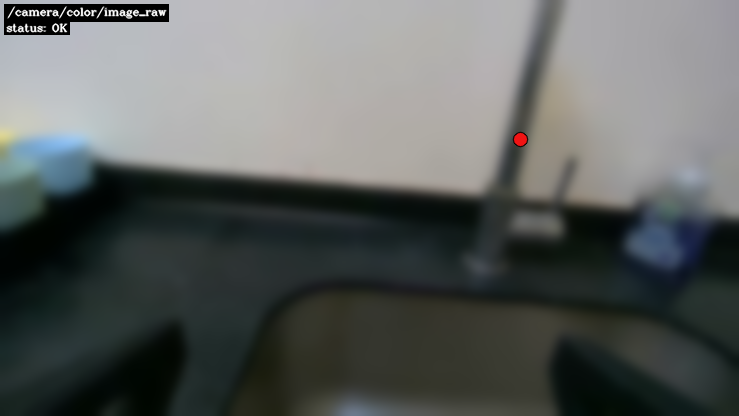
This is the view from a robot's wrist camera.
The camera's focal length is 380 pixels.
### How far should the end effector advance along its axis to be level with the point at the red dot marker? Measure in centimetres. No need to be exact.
29 centimeters

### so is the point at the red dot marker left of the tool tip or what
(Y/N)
N

